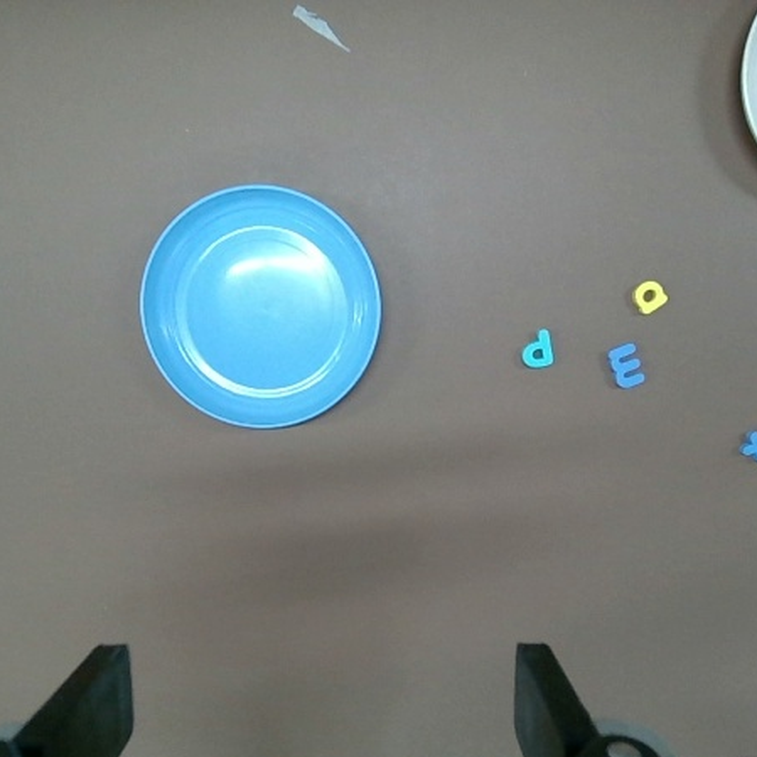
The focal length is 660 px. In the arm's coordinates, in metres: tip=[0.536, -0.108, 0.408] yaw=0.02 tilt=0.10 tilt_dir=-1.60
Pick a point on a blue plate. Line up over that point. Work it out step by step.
Blue plate: pixel (262, 290)
Where the gripper would land: (356, 395)
Gap right in the picture ≈ -0.077 m
Gap up in the picture ≈ 0.092 m
Picture right, in the arm's axes = (cos(yaw), sin(yaw)) = (cos(0.02), sin(0.02)) = (1.000, 0.020)
Picture up, in the arm's axes = (-sin(yaw), cos(yaw)) = (-0.020, 1.000)
Move = gap right × picture right + gap up × picture up = -0.077 × (1.000, 0.020) + 0.092 × (-0.020, 1.000) = (-0.079, 0.090) m
Target = tip + move = (0.536, -0.108) + (-0.079, 0.090) = (0.457, -0.018) m
Length of the move = √((-0.079)² + 0.090²) = 0.120 m
Lined up already (within 0.02 m)? 0.120 ≥ 0.02, so no
